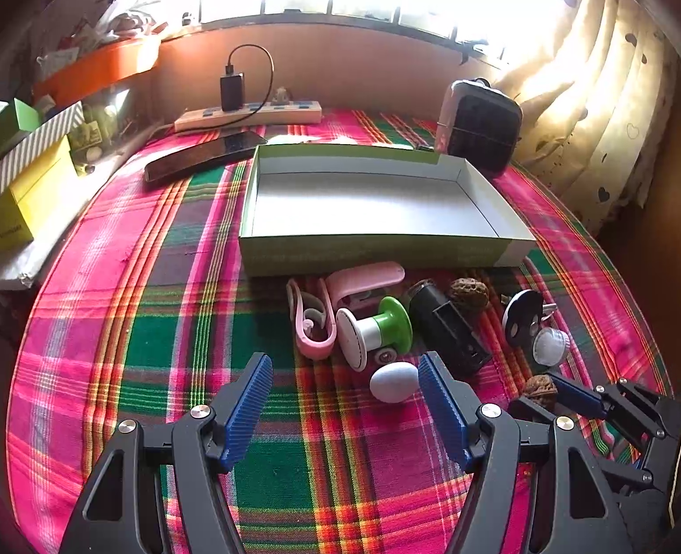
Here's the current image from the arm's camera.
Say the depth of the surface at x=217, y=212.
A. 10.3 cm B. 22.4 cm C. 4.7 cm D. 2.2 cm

B

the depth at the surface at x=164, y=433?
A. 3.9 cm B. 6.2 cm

B

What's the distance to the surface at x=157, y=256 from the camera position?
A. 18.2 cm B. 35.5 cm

A

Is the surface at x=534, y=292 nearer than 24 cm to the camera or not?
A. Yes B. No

A

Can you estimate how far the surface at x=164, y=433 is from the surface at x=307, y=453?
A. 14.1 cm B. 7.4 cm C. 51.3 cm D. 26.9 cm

B

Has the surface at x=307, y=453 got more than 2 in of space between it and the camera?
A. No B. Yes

B

